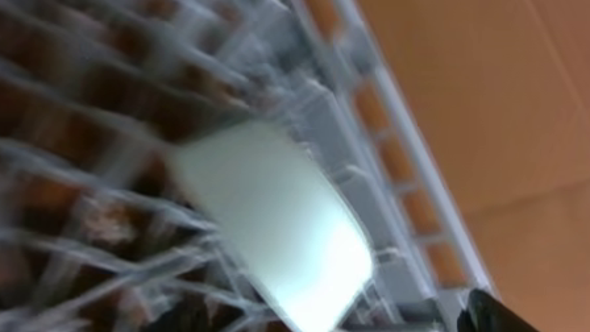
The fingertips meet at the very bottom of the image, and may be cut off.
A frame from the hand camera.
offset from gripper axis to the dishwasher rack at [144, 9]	Left by 122 mm; up by 52 mm
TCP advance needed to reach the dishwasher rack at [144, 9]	222 mm
